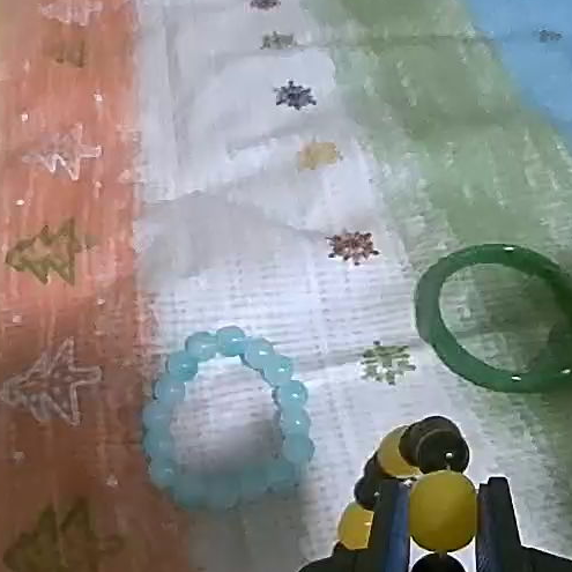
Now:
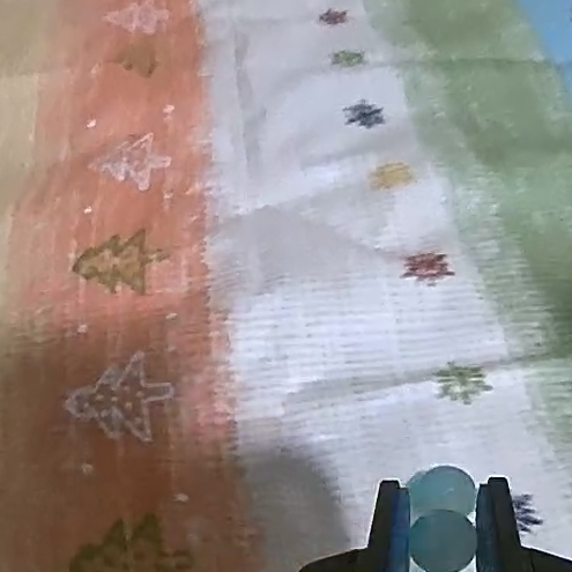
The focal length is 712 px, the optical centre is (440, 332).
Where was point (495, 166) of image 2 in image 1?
[423, 142]
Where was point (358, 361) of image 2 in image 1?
[283, 340]
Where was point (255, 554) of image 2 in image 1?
[184, 537]
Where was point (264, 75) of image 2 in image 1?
[194, 60]
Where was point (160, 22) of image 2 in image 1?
[93, 13]
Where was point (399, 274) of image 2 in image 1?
[324, 254]
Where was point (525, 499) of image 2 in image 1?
hidden
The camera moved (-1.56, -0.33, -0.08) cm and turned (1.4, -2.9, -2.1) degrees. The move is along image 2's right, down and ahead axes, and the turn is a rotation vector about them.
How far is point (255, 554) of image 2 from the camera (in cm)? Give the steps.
Match in image 1: (184, 537)
Lens distortion: too large to triangulate
Depth ≈ 22.4 cm
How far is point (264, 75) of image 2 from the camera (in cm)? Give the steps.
Match in image 1: (194, 60)
Lens distortion: too large to triangulate
Depth ≈ 37.9 cm
